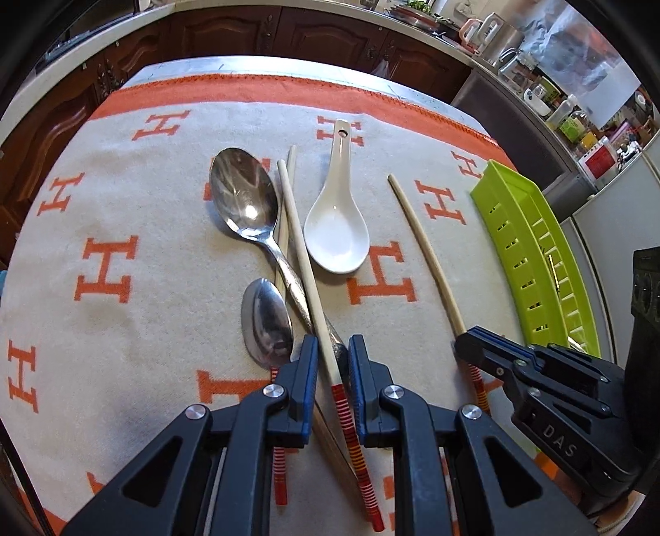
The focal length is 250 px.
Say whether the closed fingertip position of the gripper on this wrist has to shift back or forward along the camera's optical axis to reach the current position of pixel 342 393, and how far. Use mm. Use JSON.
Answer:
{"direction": "back", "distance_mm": 18}

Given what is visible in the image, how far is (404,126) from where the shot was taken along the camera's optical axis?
0.842 ft

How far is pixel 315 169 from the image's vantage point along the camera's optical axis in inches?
7.16

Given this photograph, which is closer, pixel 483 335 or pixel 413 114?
pixel 483 335

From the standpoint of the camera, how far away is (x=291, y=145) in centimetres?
18.6

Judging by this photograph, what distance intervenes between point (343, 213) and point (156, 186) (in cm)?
13.5

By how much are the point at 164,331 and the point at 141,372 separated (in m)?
0.027

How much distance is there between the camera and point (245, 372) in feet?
0.375

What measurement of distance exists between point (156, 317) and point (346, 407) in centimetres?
10.8

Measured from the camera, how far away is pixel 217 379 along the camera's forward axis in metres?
0.109

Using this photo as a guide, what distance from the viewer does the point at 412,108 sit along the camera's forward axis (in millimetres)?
295

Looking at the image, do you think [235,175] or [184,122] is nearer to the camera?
[235,175]

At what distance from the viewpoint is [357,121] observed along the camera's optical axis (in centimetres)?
23.0

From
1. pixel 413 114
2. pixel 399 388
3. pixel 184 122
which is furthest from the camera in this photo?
pixel 413 114

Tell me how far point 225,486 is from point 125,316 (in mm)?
113

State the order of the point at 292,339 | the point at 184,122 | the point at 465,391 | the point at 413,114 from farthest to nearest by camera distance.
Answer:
1. the point at 413,114
2. the point at 184,122
3. the point at 465,391
4. the point at 292,339

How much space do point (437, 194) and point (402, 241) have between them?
0.081m

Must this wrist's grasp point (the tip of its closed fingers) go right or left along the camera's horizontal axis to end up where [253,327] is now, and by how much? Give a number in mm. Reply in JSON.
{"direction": "left", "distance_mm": 37}

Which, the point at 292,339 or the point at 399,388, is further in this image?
the point at 292,339

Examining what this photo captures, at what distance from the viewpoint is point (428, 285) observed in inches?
6.52

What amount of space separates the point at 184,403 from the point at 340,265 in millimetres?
113

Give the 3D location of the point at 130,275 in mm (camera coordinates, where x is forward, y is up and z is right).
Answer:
(114, 2, -114)

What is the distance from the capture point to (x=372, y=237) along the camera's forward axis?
0.169 meters

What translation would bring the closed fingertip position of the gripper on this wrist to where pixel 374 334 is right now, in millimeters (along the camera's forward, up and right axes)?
(10, 4, 27)

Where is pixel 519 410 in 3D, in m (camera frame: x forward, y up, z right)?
(0.085, -0.064, 0.093)

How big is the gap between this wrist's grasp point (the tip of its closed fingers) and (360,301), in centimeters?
3.4

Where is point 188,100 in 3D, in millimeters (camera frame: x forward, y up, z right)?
(187, 188, -147)
